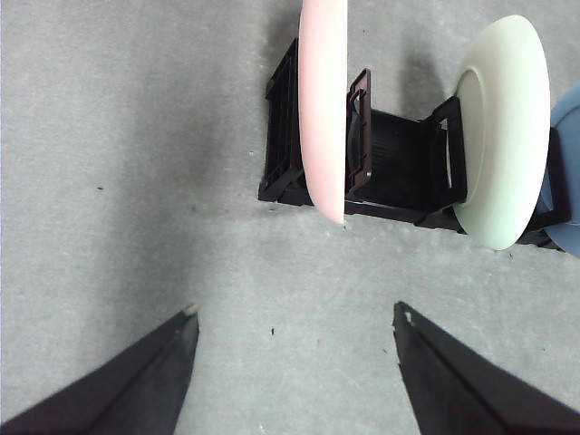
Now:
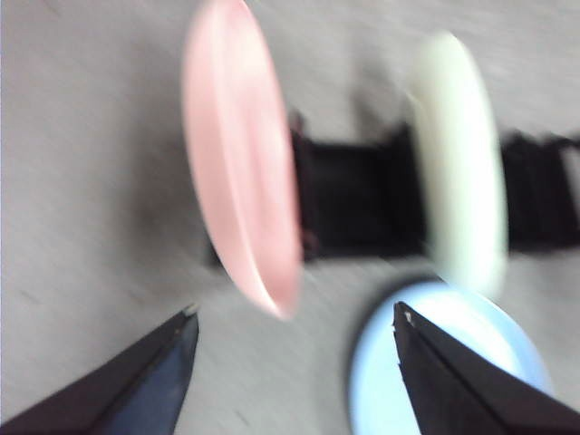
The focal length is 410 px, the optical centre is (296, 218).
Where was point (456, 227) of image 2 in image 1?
[500, 169]
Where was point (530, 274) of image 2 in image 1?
[536, 263]
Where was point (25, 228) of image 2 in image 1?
[107, 128]
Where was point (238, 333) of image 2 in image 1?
[279, 258]
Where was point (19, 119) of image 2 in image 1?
[113, 34]
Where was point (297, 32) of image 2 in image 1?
[357, 14]
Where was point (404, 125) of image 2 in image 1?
[450, 98]
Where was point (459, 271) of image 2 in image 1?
[493, 214]
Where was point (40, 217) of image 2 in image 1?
[121, 121]
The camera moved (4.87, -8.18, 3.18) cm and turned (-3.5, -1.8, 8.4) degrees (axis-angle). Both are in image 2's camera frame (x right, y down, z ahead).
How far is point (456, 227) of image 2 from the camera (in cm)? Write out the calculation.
Same point in image 1: (500, 169)
Lens distortion: small
Without the rotation = (500, 169) rotated by (3.5, 1.8, -8.4) degrees = (507, 111)
Shift in y = 111 - 227 = -116 px
Pixels from centre = 111 - 218 = -107 px
Depth = (focal length × move down - pixels from centre × move ahead) / shift = (410 × (-8.18) - (-107) × 3.18) / (-116) = (-3353.8 - (-340.26)) / (-116) = -3013.54 / (-116) = 26.0 cm
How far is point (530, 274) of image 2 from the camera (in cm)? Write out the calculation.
Same point in image 1: (536, 263)
Lens distortion: small
Without the rotation = (536, 263) rotated by (3.5, 1.8, -8.4) degrees = (555, 201)
Shift in y = 201 - 274 = -73 px
Pixels from centre = 201 - 218 = -17 px
Depth = (focal length × move down - pixels from centre × move ahead) / shift = (410 × (-8.18) - (-17) × 3.18) / (-73) = (-3353.8 - (-54.06)) / (-73) = -3299.74 / (-73) = 45.2 cm
